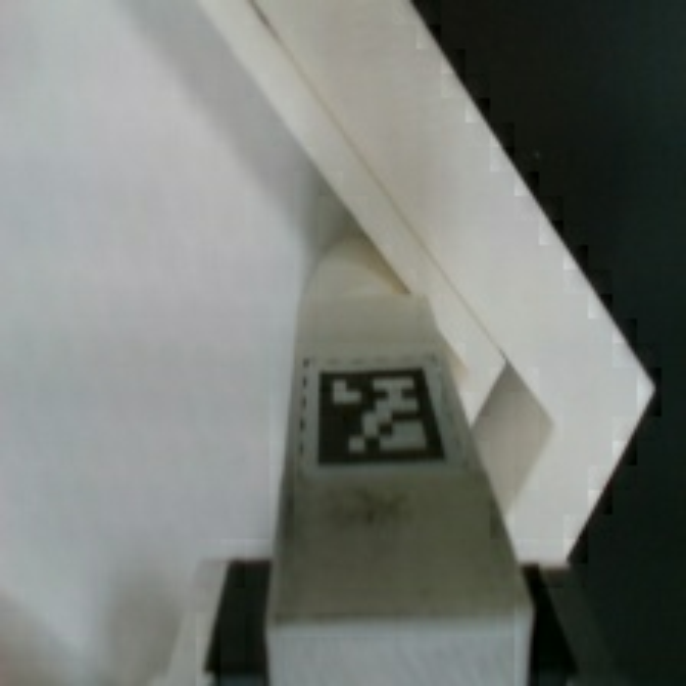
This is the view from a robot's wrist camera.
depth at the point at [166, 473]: 14.8 centimeters
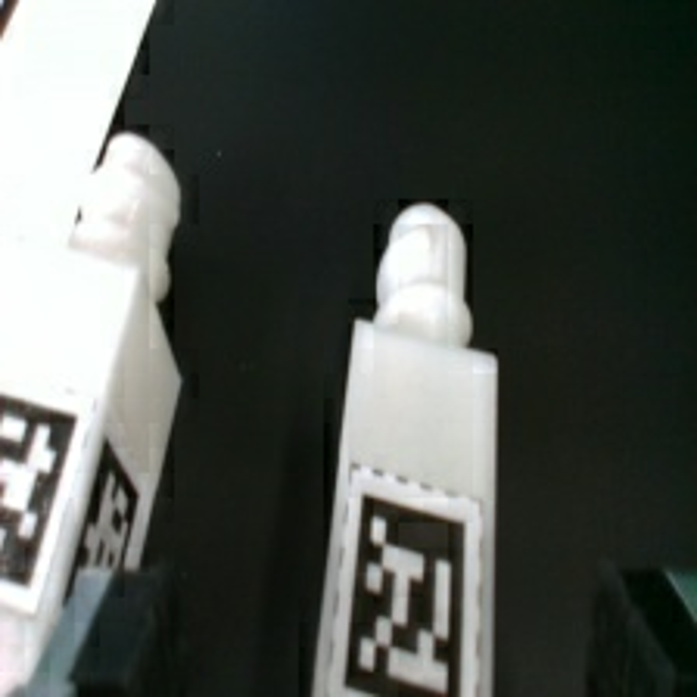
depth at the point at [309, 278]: 14.5 centimeters
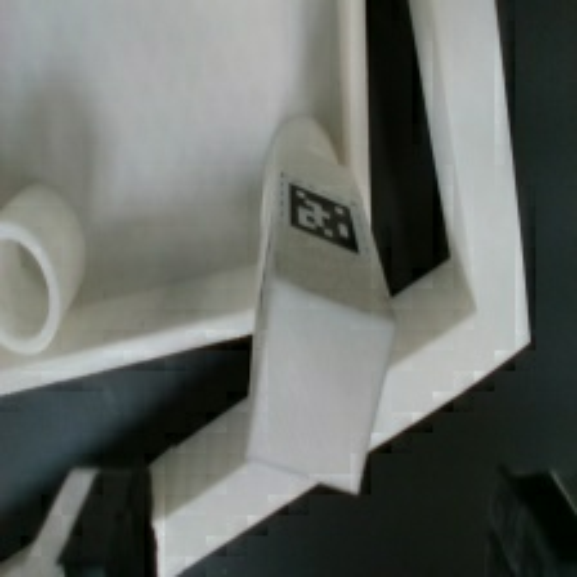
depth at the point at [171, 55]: 16.3 centimeters
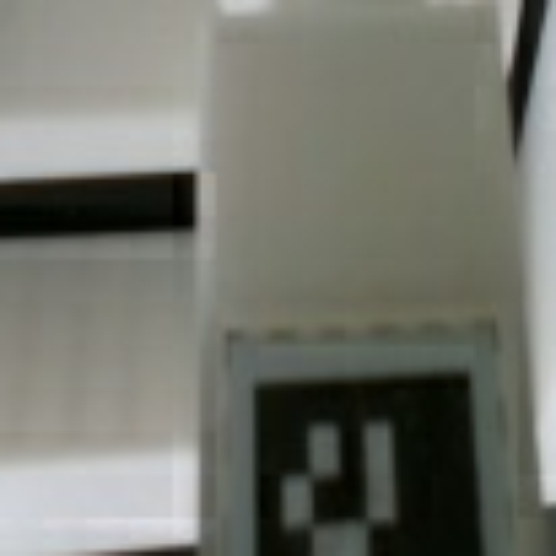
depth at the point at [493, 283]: 7.6 centimeters
